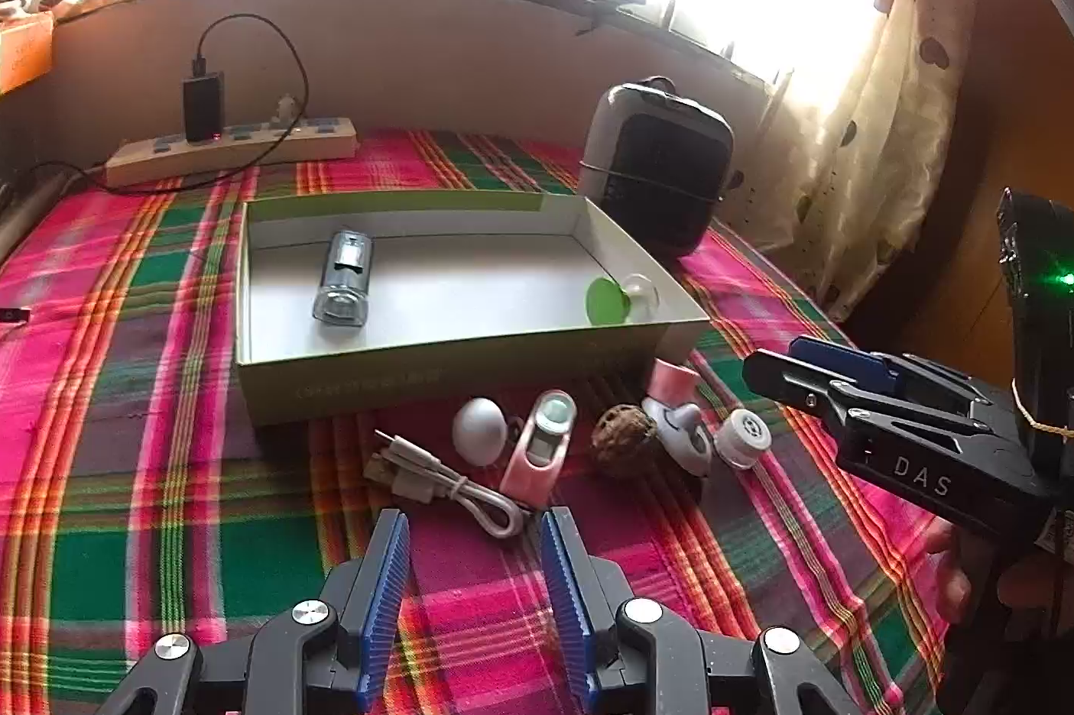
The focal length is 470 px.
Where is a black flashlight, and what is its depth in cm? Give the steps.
Pixel: (345, 283)
Endpoints: (322, 276), (369, 281)
Span in the image = √((369 - 322)² + (281 - 276)²) = 47 px
Physical span ≈ 2.4 cm
Distance = focal length · physical span / span in the image = 470 · 2.4 / 47 = 24.0 cm
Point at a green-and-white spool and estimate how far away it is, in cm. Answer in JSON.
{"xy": [616, 299], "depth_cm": 24.7}
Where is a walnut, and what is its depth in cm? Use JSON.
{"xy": [624, 436], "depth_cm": 18.1}
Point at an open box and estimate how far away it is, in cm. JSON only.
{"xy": [475, 367], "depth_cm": 20.0}
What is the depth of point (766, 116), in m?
0.586
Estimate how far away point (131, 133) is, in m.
0.368
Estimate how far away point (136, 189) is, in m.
0.319
